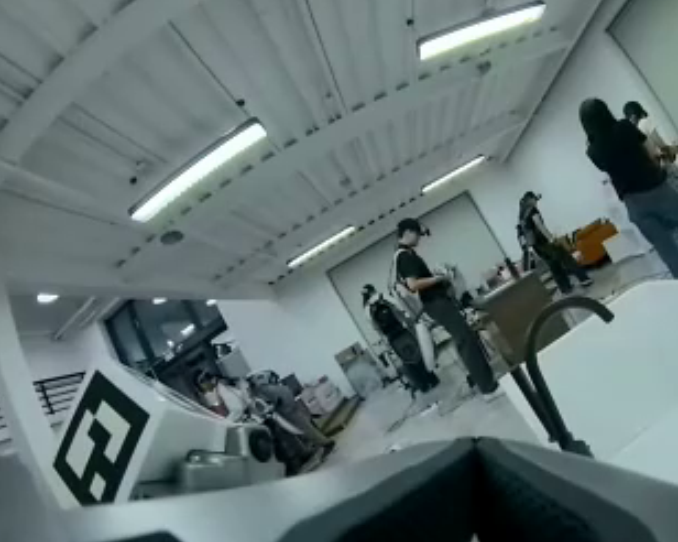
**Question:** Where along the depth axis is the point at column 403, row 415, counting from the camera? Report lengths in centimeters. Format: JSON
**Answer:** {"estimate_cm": 365.1}

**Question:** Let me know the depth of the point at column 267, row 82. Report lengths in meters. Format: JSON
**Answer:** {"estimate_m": 2.477}

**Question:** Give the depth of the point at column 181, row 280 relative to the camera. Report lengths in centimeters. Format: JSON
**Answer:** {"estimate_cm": 475.6}

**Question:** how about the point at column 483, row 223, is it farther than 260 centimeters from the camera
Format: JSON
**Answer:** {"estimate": true}

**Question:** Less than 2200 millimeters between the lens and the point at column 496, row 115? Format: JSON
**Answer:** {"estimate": false}

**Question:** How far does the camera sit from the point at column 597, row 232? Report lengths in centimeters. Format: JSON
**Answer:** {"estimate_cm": 374.2}

